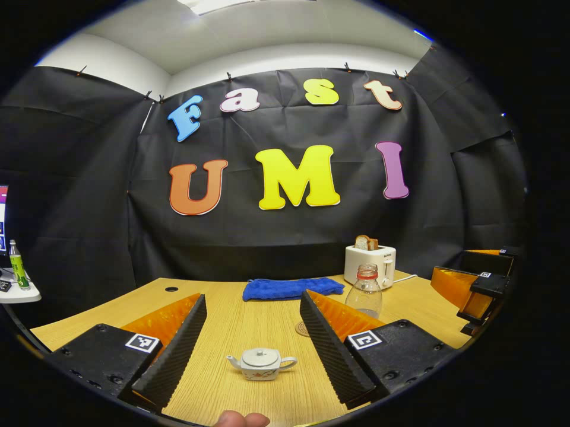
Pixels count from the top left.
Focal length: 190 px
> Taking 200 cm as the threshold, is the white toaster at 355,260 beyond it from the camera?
No.
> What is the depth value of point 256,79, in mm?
909 mm.
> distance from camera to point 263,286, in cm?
60.3 cm.
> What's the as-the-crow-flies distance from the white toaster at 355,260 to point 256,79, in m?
1.252 m.
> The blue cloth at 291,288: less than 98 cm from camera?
Yes.
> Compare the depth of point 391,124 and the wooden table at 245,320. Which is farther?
Point 391,124.
